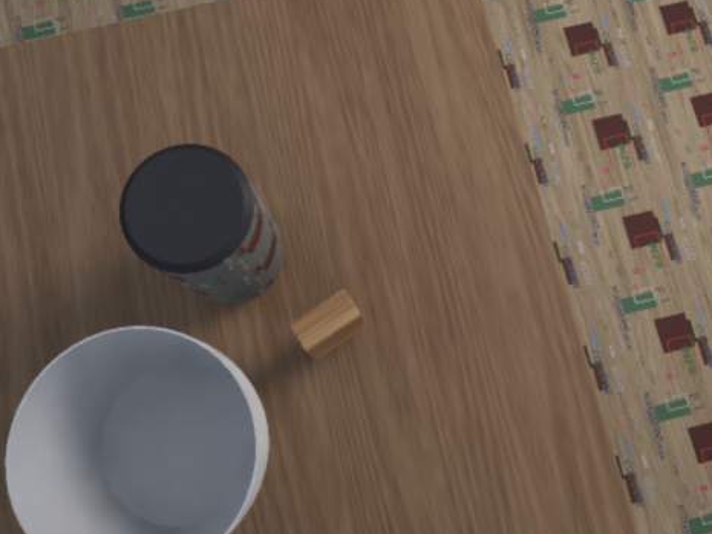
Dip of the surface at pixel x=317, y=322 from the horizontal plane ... 0°
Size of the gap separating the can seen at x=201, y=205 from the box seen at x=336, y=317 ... 36 millimetres
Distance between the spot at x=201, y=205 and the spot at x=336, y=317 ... 96 millimetres
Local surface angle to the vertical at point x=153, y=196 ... 90°
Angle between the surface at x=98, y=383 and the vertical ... 12°
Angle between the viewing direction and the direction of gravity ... 10°
